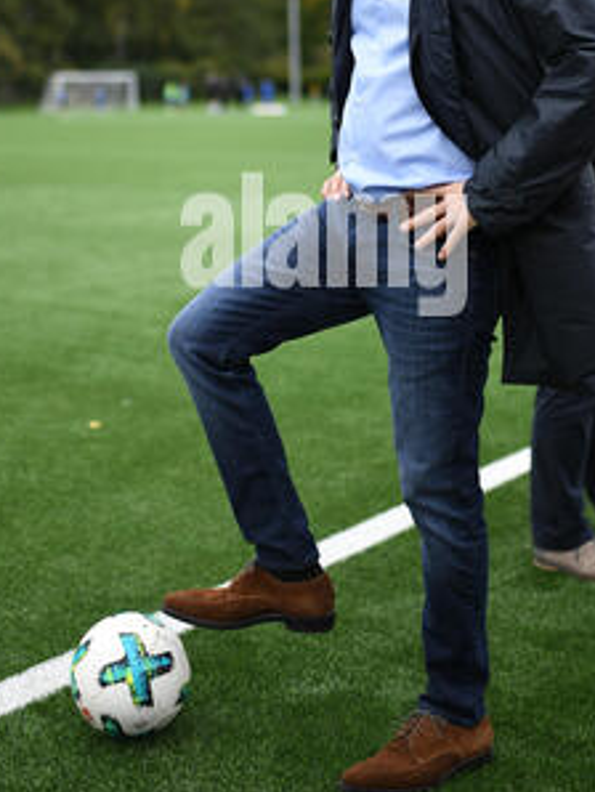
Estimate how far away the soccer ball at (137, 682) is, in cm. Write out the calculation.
Edge pixels: (129, 611), (129, 738)
Actual span ≈ 30.5 cm
Span in the image = 738 - 611 = 127 px
Focal length ≈ 1310 px
Distance from the camera = focal length × actual span / span in the image = 1310 × 30.5 / 127 = 314.6 cm
